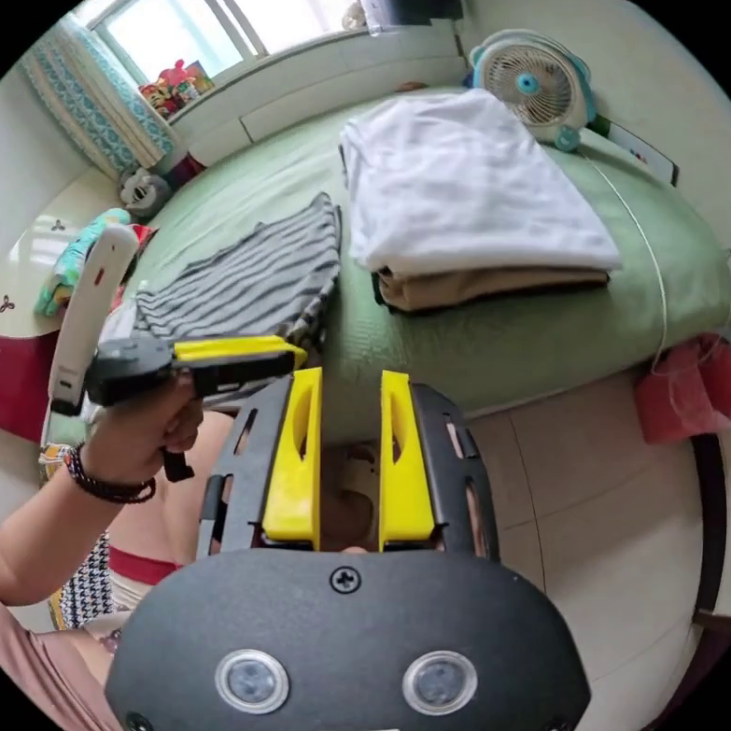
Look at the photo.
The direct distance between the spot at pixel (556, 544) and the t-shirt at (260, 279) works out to 40.8 inches.
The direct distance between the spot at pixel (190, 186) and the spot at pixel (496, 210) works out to 75.9 inches.
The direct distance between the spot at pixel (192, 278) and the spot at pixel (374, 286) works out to 20.7 inches.
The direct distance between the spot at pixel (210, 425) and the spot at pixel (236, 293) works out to 10.6 inches.
